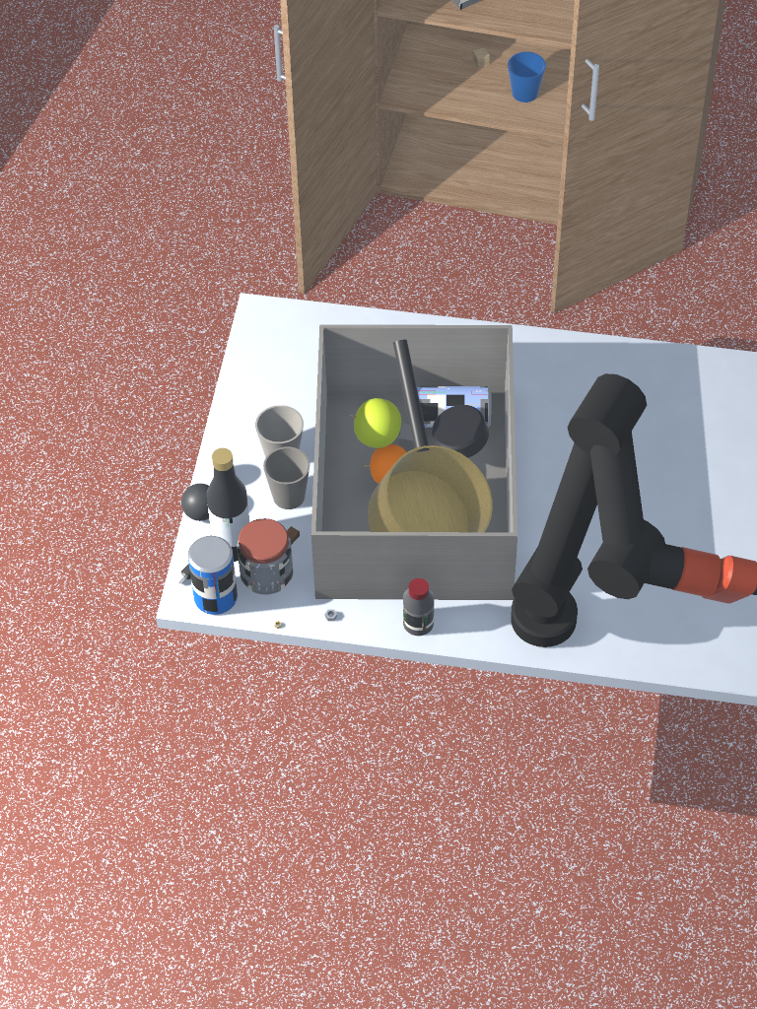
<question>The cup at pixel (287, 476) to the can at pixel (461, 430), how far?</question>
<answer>~0.28 metres</answer>
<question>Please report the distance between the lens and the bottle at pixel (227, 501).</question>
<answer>The depth is 3.27 metres.</answer>
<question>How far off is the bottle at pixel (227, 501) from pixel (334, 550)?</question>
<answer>0.18 metres or so.</answer>
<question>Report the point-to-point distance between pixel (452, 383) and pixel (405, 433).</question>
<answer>Looks like 0.13 metres.</answer>
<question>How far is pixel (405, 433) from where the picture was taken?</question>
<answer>3.49 metres or so.</answer>
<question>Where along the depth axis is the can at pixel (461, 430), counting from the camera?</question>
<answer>3.43 metres from the camera.</answer>
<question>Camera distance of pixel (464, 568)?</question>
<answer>Roughly 3.28 metres from the viewpoint.</answer>
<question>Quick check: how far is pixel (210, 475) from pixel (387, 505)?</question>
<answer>approx 0.33 metres</answer>
